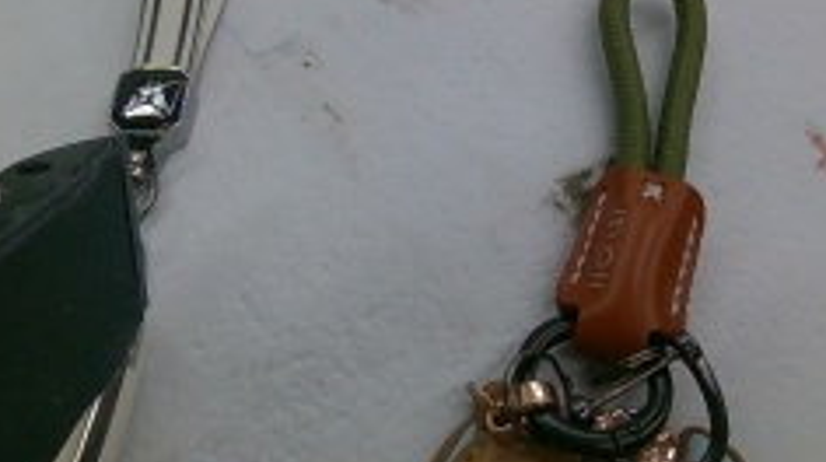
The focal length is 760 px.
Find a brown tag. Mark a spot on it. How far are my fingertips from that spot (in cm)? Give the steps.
Where the fingertips would meet: pixel (492, 175), depth ≈ 11.4 cm
Brown tag: pixel (635, 250), depth ≈ 14.5 cm
Ahead = object depth - fingertip depth = 14.5 - 11.4 = 3.1 cm
Right of the fingertips ≈ 3.0 cm
Down from the fingertips ≈ 1.6 cm
Distance = √(ahead² + right² + down²) = √(3.1² + 3.0² + 1.6²) = 4.6 cm
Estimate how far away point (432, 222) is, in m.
0.162
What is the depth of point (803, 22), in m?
0.197
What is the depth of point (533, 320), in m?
0.151
